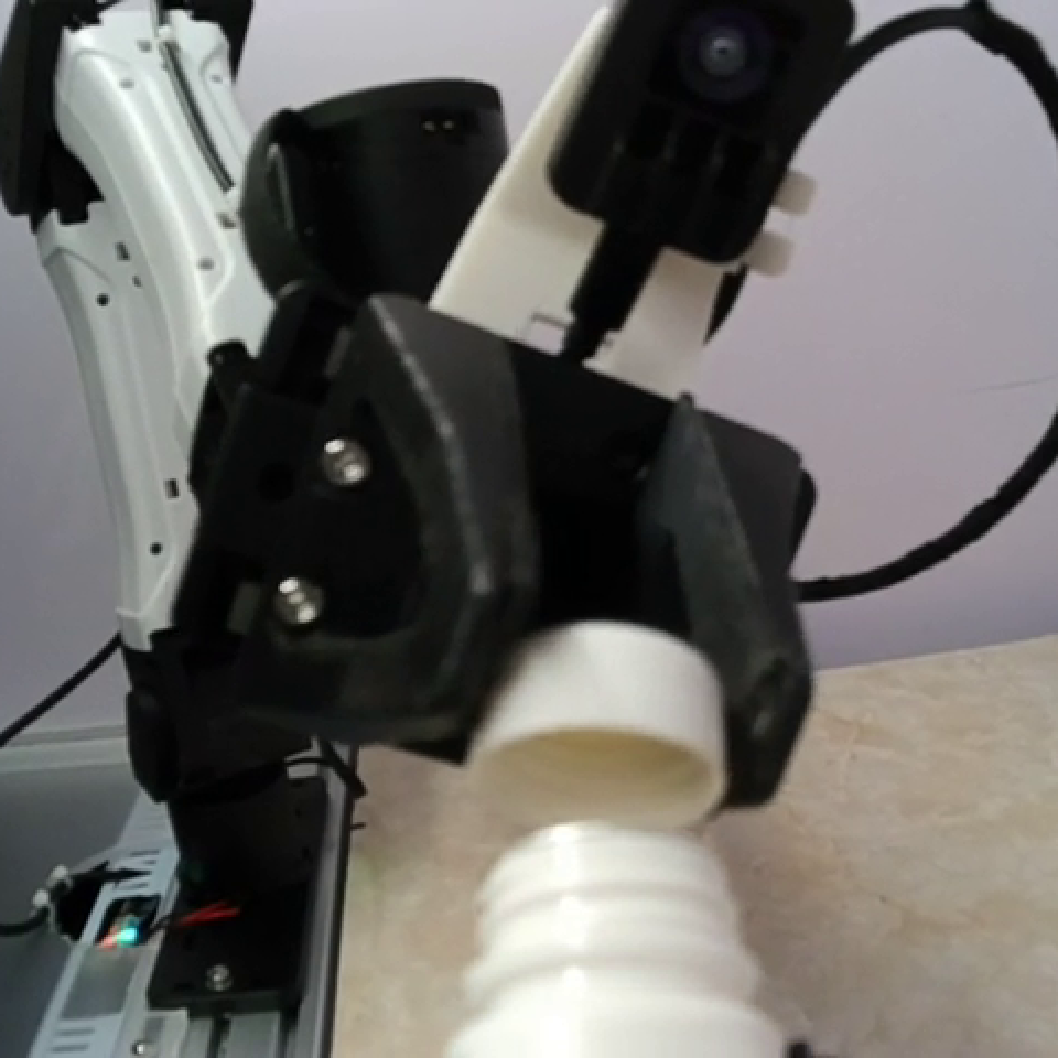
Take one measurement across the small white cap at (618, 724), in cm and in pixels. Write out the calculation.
Actual span ≈ 2.3 cm
Edge pixels: (486, 722), (724, 726)
Span in the image = √((724 − 486)² + (726 − 722)²) = 238 px
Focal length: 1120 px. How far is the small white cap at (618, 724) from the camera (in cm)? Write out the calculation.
Distance from the camera = focal length × actual span / span in the image = 1120 × 2.3 / 238 = 10.8 cm
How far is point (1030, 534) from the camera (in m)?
0.810
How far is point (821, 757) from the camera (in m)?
0.641
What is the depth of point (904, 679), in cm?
72.8
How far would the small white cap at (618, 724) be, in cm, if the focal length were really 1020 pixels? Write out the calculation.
Distance from the camera = focal length × actual span / span in the image = 1020 × 2.3 / 238 = 9.9 cm
